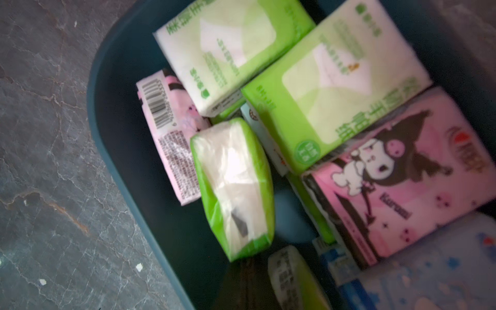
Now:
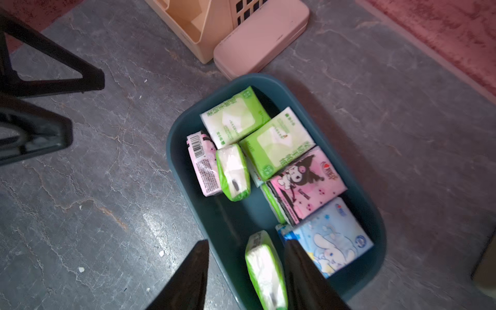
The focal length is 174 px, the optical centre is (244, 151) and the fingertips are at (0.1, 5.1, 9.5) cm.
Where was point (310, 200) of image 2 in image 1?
[411, 221]
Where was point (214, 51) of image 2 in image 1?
out of view
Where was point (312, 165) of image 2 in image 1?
[423, 137]
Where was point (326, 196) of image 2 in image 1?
[453, 210]
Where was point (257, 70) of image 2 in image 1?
out of view
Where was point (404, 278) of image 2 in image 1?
out of view
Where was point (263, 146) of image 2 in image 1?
[297, 96]
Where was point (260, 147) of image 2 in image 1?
[290, 100]
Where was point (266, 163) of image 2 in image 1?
[304, 137]
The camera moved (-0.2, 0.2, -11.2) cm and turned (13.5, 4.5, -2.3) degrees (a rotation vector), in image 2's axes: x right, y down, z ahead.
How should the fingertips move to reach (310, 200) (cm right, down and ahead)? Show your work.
Same point in image 1: (411, 221)
Lens distortion: small
Without the rotation = (411, 221) rotated by (-13.5, -4.5, 2.3) degrees = (403, 274)
Shift in x = 403 − 310 = 93 px
Pixels from centre = 403 − 244 = 159 px
Depth = (focal length × move right − pixels from centre × move ahead) ÷ shift = (174 × (-0.2) − 159 × (-11.2)) ÷ 93 = (-34.8 − (-1780.8)) ÷ 93 = 1746 ÷ 93 = 18.8 cm
Right of the camera ≈ 7.1 cm
Down from the camera ≈ 5.0 cm
From the fingertips = (right, down, depth) − fingertips = (7.1, 5.0, 18.8) − (0.1, 5.1, 9.5) = (7.0, -0.1, 9.3) cm
Between the fingers? no
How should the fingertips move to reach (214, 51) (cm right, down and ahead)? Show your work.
Same point in image 1: out of view, so can't triangulate
Depth by eye ≈ 27.1 cm
Right of the camera ≈ -4.7 cm
Down from the camera ≈ -14.5 cm
From the fingertips = (right, down, depth) − fingertips = (-4.7, -14.5, 27.1) − (0.1, 5.1, 9.5) = (-4.8, -19.6, 17.6) cm
Between the fingers? no
